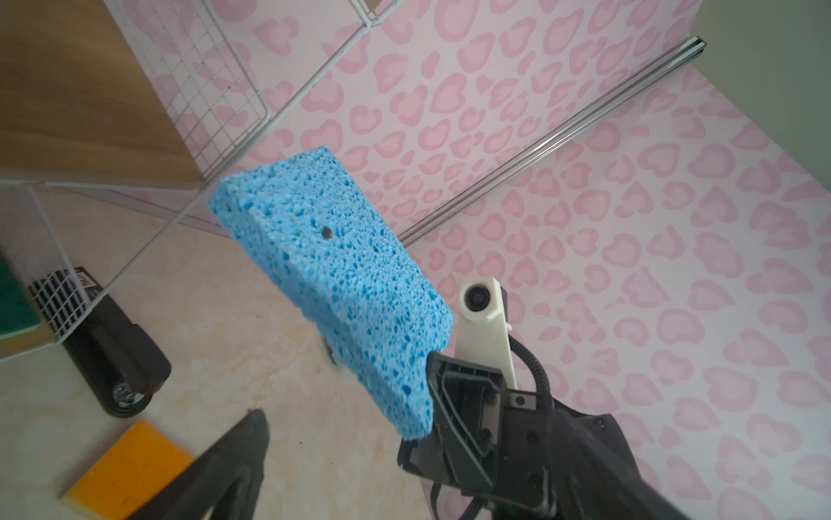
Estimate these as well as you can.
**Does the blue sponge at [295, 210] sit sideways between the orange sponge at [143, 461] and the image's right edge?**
yes

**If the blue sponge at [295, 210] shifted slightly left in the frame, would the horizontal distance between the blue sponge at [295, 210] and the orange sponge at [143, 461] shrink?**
yes

